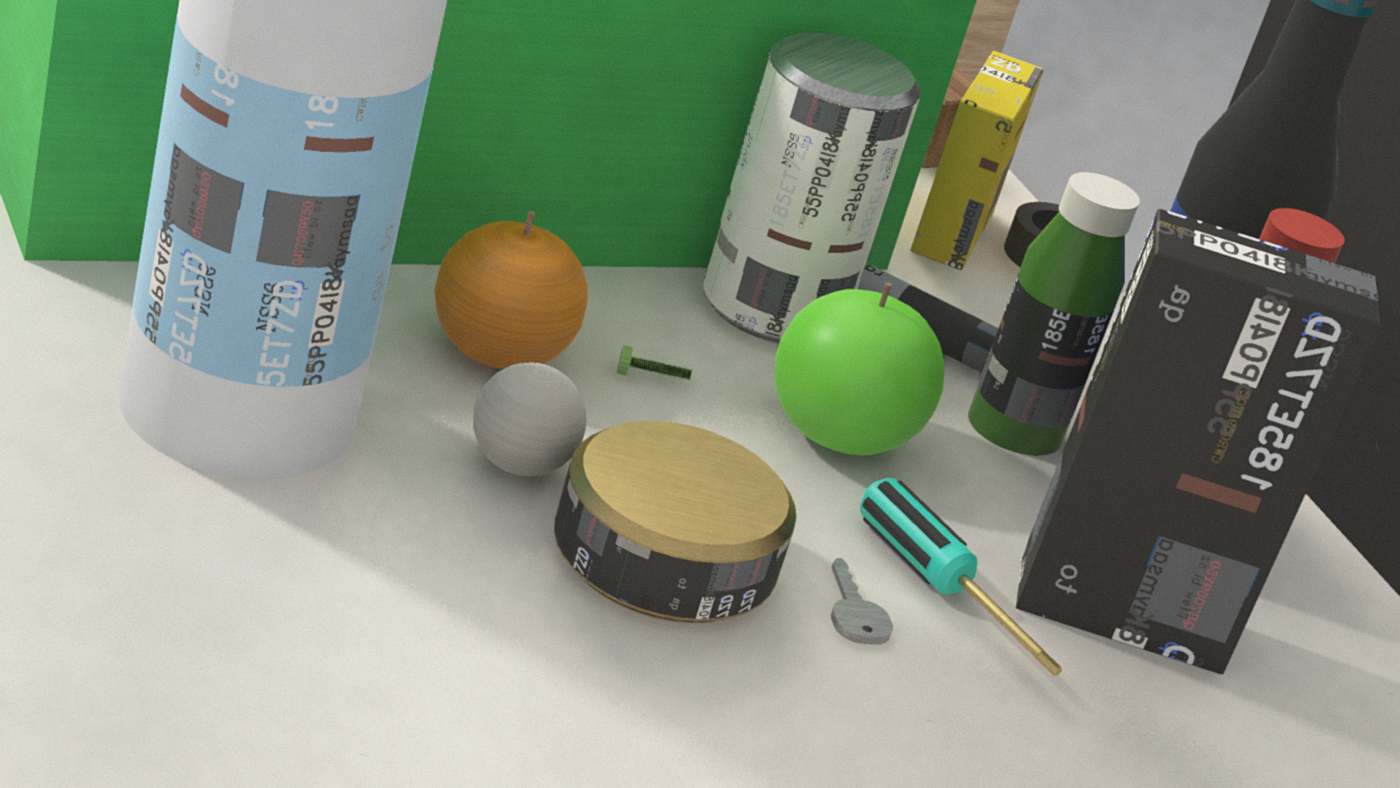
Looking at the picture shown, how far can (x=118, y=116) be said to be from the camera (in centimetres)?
95.6

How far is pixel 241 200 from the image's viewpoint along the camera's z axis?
2.725 ft

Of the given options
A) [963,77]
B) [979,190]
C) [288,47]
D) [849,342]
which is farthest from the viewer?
[963,77]

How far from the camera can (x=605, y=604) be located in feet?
2.882

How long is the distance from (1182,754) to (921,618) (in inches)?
4.22

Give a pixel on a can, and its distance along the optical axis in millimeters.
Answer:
(674, 521), 870 millimeters

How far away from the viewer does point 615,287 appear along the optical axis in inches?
42.43

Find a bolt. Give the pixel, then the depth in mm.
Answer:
(649, 365), 1015 mm

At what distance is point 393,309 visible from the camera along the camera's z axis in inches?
39.95

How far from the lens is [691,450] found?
91.3 centimetres

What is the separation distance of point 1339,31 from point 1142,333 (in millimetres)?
174

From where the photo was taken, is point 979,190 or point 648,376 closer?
point 648,376

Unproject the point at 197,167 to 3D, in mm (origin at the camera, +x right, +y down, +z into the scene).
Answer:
(-170, -77, 833)

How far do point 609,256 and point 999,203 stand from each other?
25.6cm

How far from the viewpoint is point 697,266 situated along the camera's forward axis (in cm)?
111.2

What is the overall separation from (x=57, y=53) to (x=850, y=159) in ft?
1.051

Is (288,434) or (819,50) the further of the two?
(819,50)

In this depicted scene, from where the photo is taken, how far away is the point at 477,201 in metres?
1.045

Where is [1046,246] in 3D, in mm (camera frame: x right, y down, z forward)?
(142, -60, 1008)
